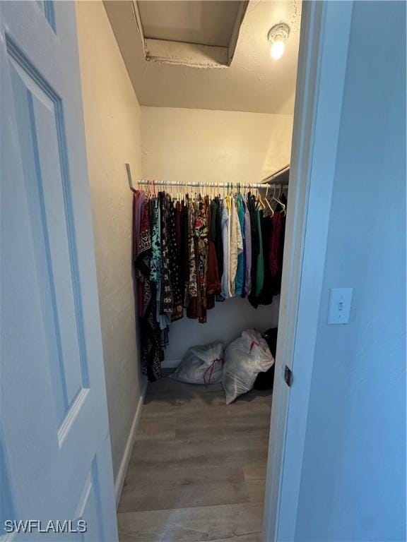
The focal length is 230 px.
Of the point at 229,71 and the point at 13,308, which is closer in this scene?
the point at 13,308

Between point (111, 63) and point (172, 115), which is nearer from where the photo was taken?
point (111, 63)

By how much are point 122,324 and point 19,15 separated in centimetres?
123

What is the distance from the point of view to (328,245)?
0.65 m

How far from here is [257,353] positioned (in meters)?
1.99

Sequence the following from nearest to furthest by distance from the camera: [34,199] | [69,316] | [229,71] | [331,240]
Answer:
[34,199]
[69,316]
[331,240]
[229,71]

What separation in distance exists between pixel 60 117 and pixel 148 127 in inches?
66.0

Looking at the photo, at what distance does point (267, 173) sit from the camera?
2.11 metres

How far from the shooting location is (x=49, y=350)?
47 cm

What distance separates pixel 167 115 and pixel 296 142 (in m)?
1.71

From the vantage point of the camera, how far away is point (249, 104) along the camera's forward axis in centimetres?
187

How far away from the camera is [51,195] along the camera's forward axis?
0.48 metres

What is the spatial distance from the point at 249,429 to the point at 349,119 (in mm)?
1860

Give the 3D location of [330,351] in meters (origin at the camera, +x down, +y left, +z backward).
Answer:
(0.25, -0.40, -0.72)

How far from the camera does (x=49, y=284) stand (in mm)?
470

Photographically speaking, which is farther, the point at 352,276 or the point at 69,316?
the point at 352,276

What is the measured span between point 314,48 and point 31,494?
1095mm

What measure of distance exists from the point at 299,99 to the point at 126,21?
1.09 meters

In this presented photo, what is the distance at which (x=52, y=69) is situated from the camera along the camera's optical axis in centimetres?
48

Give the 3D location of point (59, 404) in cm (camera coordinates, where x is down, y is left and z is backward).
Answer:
(29, 31, -50)

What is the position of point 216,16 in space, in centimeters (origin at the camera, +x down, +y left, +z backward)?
(-130, -7, -118)

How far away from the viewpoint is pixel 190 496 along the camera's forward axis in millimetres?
1230

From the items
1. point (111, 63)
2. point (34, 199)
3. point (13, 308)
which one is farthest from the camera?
point (111, 63)
